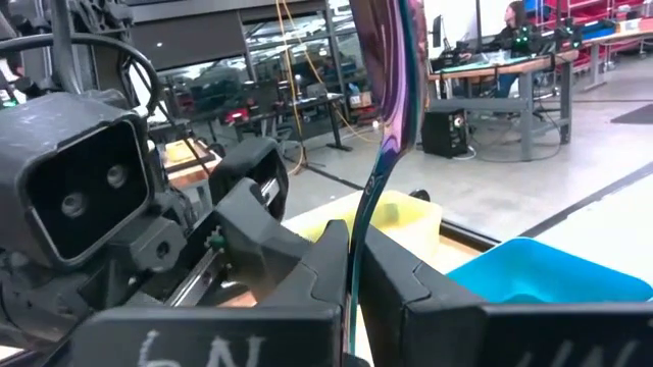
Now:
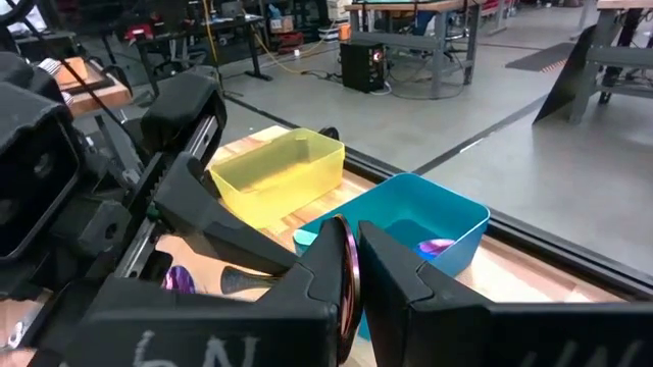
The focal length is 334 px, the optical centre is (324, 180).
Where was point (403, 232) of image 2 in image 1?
hidden
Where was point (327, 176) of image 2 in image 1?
[422, 242]
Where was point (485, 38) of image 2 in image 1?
[580, 94]
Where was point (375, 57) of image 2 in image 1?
[456, 122]
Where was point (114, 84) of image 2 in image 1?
[215, 158]
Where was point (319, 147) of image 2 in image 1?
[411, 210]
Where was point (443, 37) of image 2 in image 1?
[530, 97]
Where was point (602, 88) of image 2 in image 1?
out of view
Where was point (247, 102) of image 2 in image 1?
[329, 172]
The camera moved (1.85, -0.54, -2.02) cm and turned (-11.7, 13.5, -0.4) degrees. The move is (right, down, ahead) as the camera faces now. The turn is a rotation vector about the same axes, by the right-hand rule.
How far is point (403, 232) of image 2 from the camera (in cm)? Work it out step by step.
Match in image 1: hidden, so can't triangulate
Depth by eye ≈ 43.1 cm
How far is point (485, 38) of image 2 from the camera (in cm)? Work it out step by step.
Match in image 1: (580, 94)
Lens distortion: small
With the camera's turn undone = (580, 94) rotated by (11.7, -13.5, 0.4) degrees = (486, 35)
Parallax in y = 35 − 38 = -3 px, too small to triangulate
Depth by eye ≈ 482.0 cm
